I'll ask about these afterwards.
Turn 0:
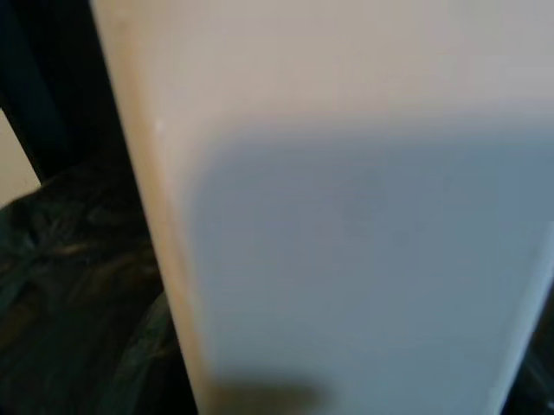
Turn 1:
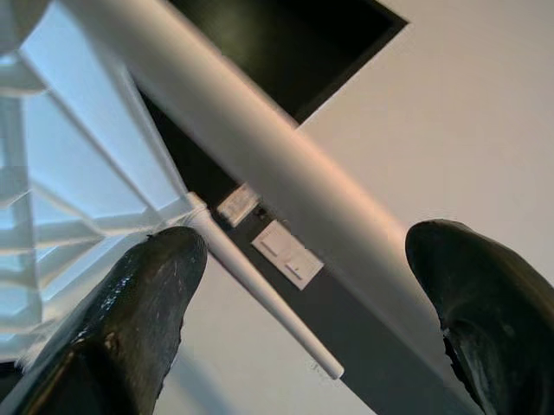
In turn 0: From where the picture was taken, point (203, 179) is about 1.5 inches away.
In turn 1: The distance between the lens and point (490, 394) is 2.6 inches.
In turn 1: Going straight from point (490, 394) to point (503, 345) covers 0.4 inches.
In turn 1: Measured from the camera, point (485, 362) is 2.6 inches away.
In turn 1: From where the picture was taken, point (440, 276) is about 3.4 inches away.
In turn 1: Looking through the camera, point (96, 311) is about 2.4 inches away.
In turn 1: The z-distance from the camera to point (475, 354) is 2.8 inches.
